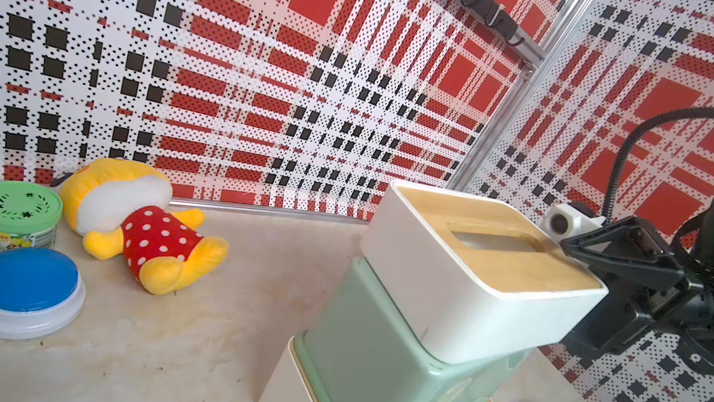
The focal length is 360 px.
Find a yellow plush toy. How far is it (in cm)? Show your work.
Position in the image: (115, 197)
Opposite edges: (80, 169), (196, 280)
Apparent span = √((196 - 80)² + (280 - 169)²) = 161 px
Actual span ≈ 17.4 cm
Depth = focal length × actual span / apparent span = 360 × 17.4 / 161 = 38.9 cm
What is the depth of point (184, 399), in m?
0.339
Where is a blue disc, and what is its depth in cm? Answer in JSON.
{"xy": [27, 279], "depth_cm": 32.5}
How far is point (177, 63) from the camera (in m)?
0.489
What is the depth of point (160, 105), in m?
0.515
